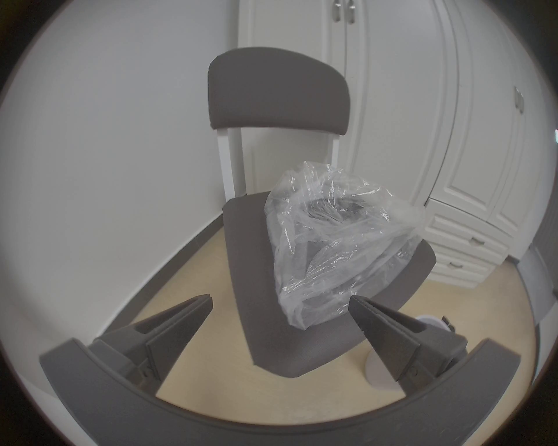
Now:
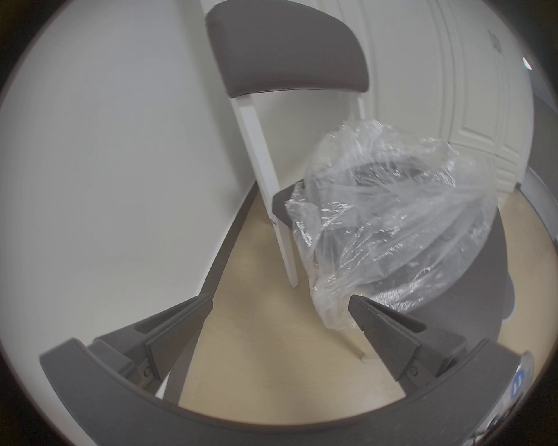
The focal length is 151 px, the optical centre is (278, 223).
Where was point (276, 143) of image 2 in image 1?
[266, 162]
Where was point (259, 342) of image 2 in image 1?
hidden
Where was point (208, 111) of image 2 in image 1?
hidden
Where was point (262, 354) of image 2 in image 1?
hidden
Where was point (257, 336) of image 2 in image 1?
hidden
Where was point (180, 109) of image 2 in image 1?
[204, 112]
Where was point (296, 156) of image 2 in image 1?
[279, 177]
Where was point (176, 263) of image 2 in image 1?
[159, 230]
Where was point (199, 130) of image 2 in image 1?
[215, 132]
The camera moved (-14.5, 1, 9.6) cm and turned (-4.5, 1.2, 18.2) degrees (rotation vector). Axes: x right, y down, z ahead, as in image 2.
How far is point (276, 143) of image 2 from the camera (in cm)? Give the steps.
Match in image 1: (266, 162)
Lens distortion: too large to triangulate
Estimated depth ≈ 50.1 cm
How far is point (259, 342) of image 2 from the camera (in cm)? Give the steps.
Match in image 1: hidden, so can't triangulate
Estimated depth ≈ 44.0 cm
